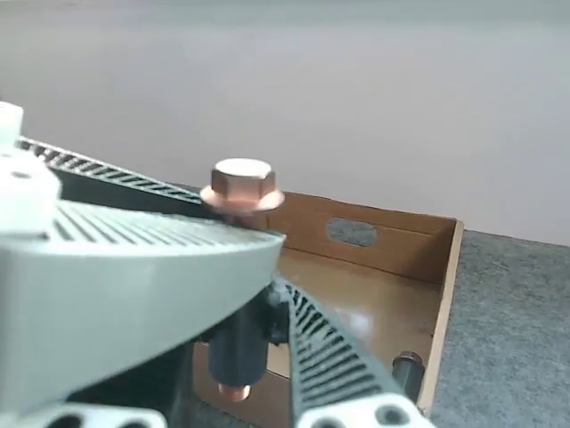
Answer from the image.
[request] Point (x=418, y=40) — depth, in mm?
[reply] 369 mm.
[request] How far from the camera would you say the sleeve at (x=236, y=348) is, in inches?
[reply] 4.5 in.
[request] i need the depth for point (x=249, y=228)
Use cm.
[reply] 11.3 cm.
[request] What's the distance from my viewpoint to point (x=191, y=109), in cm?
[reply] 50.3 cm.
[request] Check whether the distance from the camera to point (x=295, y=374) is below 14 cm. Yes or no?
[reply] Yes.
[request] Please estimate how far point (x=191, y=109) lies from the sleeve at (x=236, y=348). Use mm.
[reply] 431 mm.
